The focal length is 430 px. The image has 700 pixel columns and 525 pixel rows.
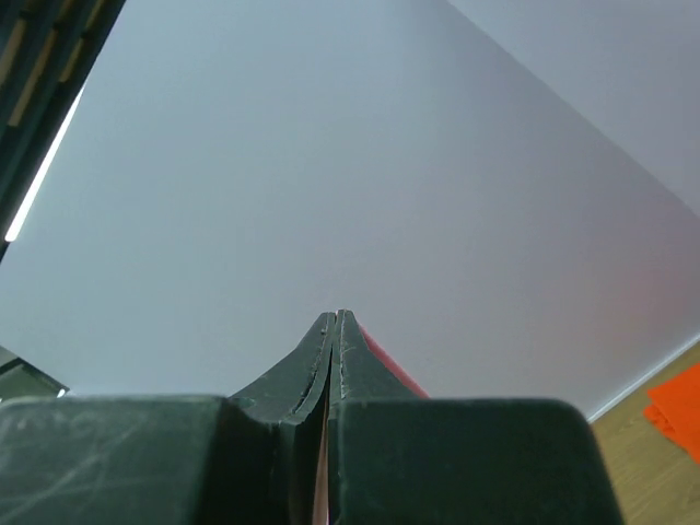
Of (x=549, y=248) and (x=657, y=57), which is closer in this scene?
(x=657, y=57)

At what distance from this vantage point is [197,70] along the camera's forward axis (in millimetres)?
742

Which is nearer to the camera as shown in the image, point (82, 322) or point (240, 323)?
point (240, 323)

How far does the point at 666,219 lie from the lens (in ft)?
2.427

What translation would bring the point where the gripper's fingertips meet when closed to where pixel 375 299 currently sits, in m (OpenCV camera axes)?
(0.053, 0.049, 0.737)

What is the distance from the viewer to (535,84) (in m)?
0.709

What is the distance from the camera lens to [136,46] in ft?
2.448

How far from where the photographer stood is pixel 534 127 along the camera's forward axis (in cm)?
73.0

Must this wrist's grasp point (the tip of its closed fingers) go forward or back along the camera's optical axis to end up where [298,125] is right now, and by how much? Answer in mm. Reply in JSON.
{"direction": "forward", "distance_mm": 603}

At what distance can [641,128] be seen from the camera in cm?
67.5

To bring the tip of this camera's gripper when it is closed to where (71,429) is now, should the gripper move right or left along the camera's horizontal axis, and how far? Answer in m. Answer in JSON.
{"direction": "left", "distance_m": 0.016}

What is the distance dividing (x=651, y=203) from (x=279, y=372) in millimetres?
844

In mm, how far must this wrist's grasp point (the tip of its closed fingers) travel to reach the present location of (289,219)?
677

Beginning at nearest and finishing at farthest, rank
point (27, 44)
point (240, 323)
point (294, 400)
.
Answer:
1. point (294, 400)
2. point (240, 323)
3. point (27, 44)

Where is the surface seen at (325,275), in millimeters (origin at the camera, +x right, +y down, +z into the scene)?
(-54, 19, 881)

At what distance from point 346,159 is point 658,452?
72.9 centimetres

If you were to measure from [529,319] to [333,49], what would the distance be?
2.034 ft

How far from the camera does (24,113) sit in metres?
2.134

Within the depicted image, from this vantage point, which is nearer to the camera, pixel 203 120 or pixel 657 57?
pixel 657 57

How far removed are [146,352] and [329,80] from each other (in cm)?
70.2

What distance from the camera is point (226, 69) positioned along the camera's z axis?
73.2 centimetres

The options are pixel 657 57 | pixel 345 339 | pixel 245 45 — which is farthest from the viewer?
pixel 245 45

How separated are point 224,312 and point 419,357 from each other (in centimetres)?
41.5

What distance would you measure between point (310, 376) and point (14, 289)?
117.8cm

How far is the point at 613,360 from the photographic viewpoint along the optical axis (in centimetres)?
84.3

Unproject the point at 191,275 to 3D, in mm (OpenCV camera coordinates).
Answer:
(-321, 19, 865)

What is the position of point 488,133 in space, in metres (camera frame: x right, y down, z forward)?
(0.236, -0.228, 0.747)
